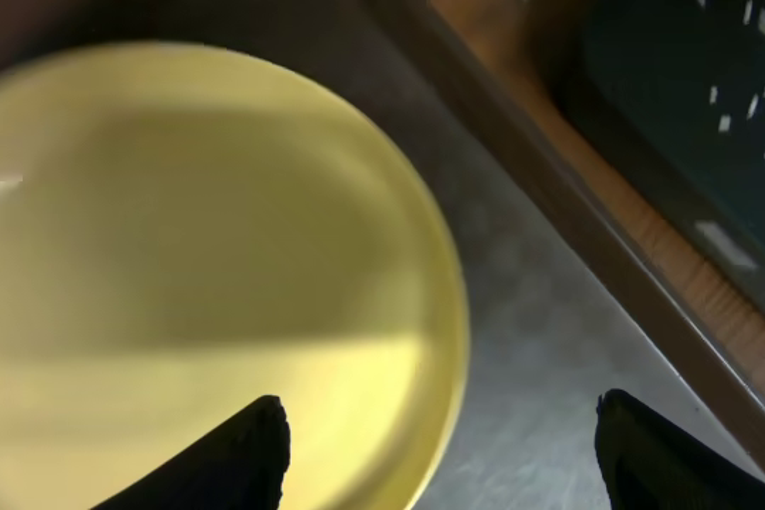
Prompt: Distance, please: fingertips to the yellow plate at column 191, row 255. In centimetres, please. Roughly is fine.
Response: 11

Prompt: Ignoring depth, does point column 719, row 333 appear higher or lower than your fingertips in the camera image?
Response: higher

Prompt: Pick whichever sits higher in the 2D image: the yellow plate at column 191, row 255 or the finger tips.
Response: the yellow plate at column 191, row 255

